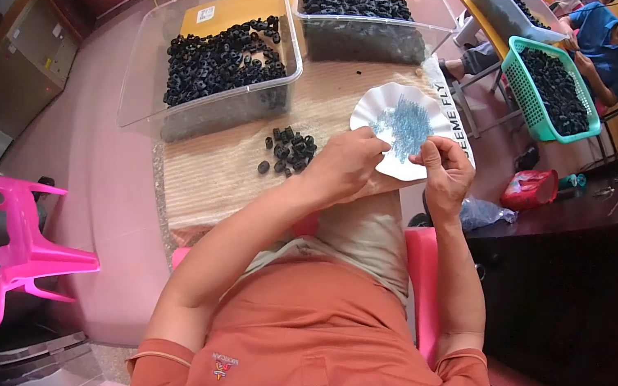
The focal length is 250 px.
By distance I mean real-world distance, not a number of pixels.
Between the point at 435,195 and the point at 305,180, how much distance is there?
0.174m

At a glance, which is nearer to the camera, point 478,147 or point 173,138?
point 173,138

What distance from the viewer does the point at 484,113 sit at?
953 mm

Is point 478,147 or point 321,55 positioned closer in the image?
point 321,55

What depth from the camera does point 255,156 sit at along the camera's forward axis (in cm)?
42.8

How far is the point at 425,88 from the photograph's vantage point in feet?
1.473

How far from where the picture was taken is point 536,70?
40.4 centimetres

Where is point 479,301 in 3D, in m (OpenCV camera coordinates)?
(0.270, 0.180, 0.312)

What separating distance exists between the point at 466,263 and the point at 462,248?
2.8cm

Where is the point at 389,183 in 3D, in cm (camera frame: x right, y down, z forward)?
(13.7, -1.7, 41.6)

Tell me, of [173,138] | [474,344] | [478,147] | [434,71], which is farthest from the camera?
[478,147]

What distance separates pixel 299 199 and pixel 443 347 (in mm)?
341

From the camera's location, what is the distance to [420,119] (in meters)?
0.421

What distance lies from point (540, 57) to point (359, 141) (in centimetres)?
69.1

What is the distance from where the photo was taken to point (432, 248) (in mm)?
393

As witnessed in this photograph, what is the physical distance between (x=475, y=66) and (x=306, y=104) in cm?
94.1

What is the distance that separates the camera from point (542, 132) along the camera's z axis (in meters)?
0.385

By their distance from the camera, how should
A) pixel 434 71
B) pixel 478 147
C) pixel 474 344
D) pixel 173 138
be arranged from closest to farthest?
pixel 474 344 < pixel 173 138 < pixel 434 71 < pixel 478 147

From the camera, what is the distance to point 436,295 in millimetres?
376

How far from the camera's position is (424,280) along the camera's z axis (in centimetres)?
39.8

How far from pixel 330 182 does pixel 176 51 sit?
0.472 metres

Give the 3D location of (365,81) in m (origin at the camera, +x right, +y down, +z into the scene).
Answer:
(0.107, -0.219, 0.450)
